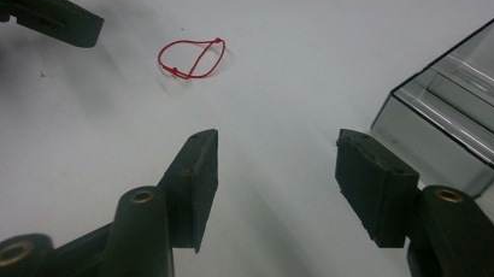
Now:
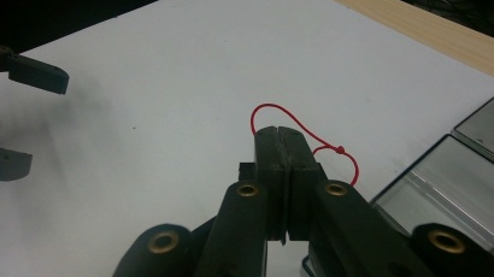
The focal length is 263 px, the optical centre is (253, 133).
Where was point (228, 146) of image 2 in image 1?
[280, 45]
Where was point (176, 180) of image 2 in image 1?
[233, 69]
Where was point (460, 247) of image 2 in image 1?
on the gripper
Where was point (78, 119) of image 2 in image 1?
[122, 22]
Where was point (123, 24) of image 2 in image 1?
out of view
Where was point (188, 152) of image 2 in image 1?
[241, 49]
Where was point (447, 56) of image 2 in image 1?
out of view
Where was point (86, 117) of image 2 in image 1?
[129, 20]
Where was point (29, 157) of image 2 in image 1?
[101, 21]
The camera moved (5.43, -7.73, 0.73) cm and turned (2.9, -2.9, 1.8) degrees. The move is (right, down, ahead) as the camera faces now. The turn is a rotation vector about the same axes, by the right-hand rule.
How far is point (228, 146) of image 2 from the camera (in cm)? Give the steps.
In image 1: (280, 45)
Lens distortion: small
Without the rotation = (280, 45) rotated by (-2.9, 2.9, -1.8) degrees = (290, 58)
Disparity in y = 58 - 146 = -88 px
Pixels from centre = 58 - 133 = -75 px
Depth = (focal length × move down - pixels from centre × move ahead) / disparity = (263 × (-7.73) - (-75) × 0.73) / (-88) = (-2032.99 - (-54.75)) / (-88) = -1978.24 / (-88) = 22.5 cm
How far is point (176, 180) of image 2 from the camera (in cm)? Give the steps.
In image 1: (233, 69)
Lens distortion: small
Without the rotation = (233, 69) rotated by (-2.9, 2.9, -1.8) degrees = (245, 84)
Disparity in y = 84 - 180 = -96 px
Pixels from centre = 84 - 133 = -49 px
Depth = (focal length × move down - pixels from centre × move ahead) / disparity = (263 × (-7.73) - (-49) × 0.73) / (-96) = (-2032.99 - (-35.77)) / (-96) = -1997.22 / (-96) = 20.8 cm
